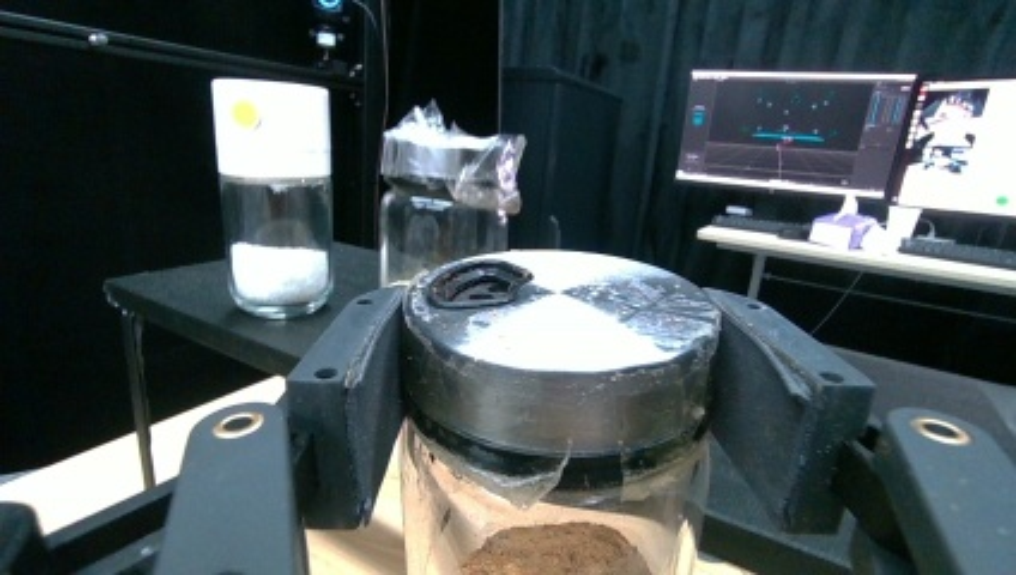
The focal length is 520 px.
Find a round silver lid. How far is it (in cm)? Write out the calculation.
Pixel: (561, 339)
Opposite edges: (406, 353), (712, 353)
Apparent size = 712 - 406 = 306 px
Actual size ≈ 4.5 cm
Distance from the camera = focal length × actual size / apparent size = 520 × 4.5 / 306 = 7.6 cm
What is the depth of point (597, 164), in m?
1.940
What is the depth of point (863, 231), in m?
1.277
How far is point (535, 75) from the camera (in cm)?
153.7
